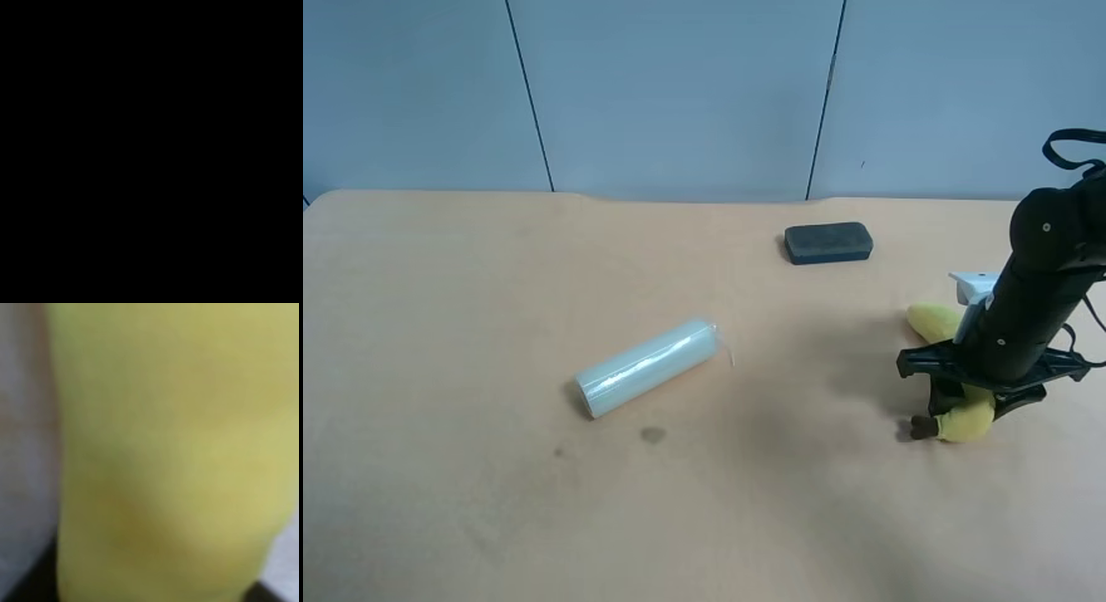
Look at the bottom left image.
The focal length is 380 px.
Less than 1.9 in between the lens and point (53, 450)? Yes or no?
no
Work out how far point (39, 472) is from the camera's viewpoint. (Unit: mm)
110 mm
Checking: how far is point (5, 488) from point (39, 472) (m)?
0.011 m
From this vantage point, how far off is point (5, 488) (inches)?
4.4 in
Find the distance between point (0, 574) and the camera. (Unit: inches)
5.0 in
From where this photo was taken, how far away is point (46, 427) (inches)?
4.1 in
